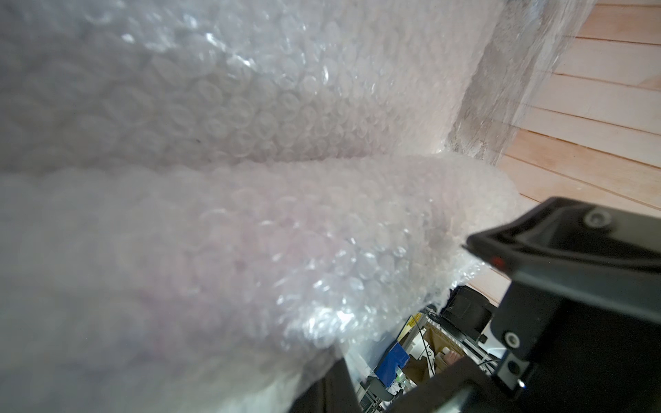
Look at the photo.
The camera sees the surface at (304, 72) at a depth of 88 mm.
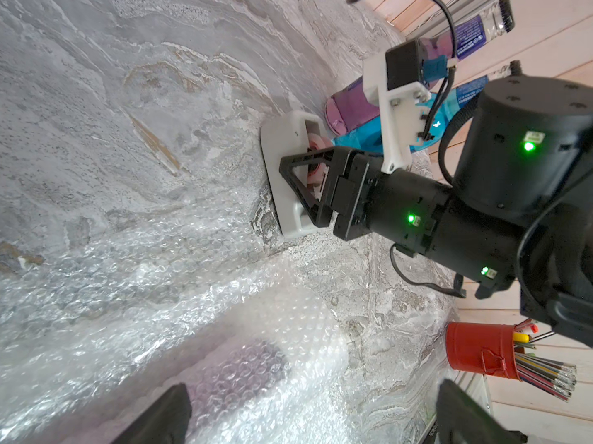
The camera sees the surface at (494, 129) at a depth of 135 mm.
